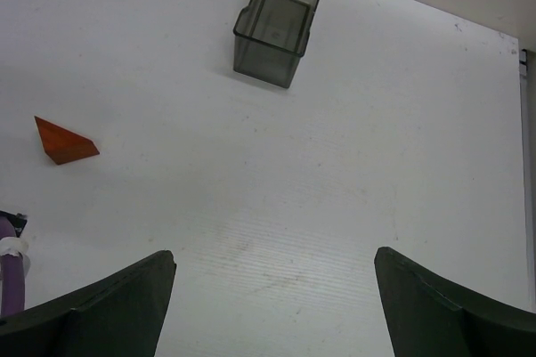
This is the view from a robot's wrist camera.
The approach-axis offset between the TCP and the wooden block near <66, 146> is 18.0 cm.
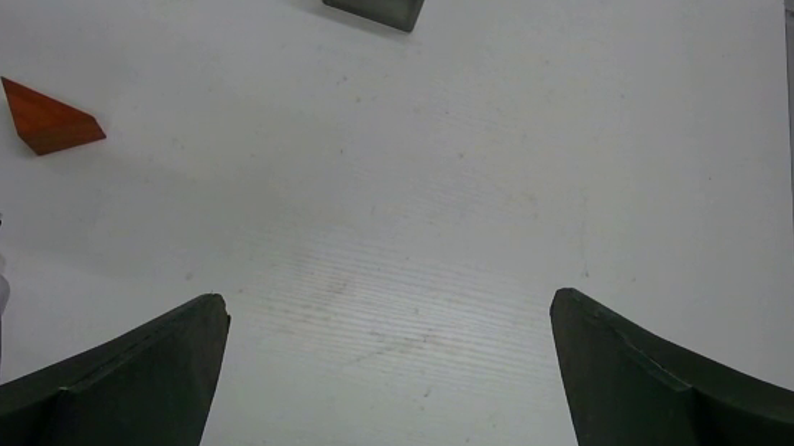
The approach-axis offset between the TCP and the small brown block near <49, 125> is 18.0 cm.
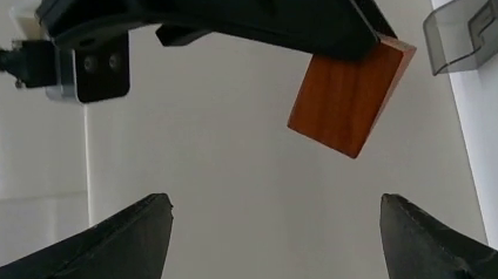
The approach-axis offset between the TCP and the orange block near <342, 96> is 3.6 cm.
